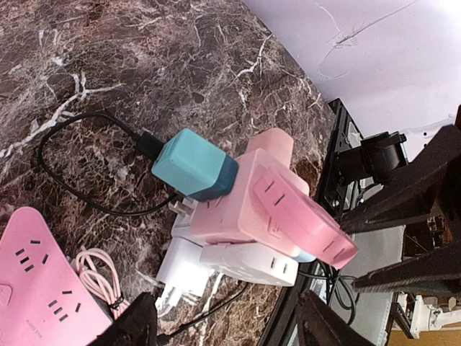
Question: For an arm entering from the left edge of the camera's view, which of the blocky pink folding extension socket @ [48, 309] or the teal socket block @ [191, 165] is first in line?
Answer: The blocky pink folding extension socket

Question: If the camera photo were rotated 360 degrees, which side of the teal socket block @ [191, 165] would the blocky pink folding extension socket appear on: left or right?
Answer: Left

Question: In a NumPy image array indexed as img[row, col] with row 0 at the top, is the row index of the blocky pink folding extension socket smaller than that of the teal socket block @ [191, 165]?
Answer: No

